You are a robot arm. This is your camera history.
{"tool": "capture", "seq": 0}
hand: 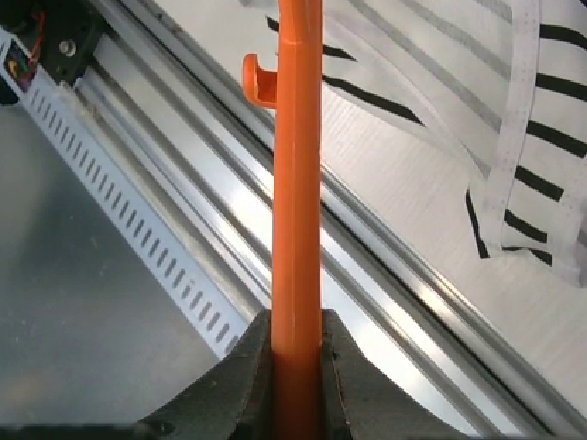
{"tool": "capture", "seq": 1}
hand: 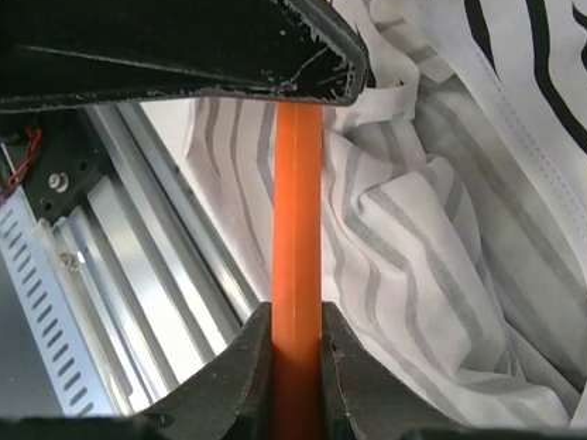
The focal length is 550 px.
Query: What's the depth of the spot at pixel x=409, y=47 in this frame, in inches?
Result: 8.9
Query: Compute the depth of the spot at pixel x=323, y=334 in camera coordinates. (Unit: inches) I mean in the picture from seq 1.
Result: 4.8
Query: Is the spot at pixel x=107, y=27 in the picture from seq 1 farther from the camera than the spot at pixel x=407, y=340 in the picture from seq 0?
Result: No
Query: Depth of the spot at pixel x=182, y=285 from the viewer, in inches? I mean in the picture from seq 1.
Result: 12.7
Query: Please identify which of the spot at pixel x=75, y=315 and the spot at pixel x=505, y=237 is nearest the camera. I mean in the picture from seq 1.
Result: spot at pixel x=505, y=237
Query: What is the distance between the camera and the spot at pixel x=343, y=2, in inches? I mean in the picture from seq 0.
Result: 10.4
